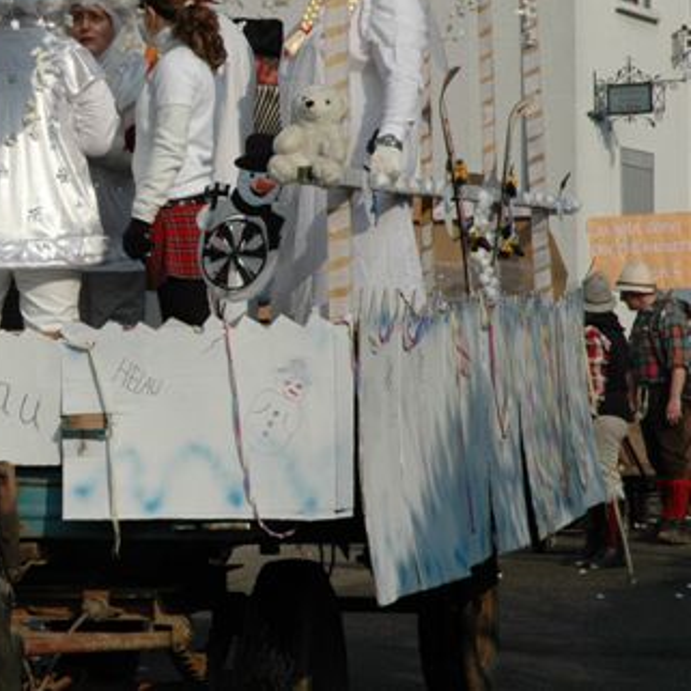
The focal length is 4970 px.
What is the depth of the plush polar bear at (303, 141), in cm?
1629.6
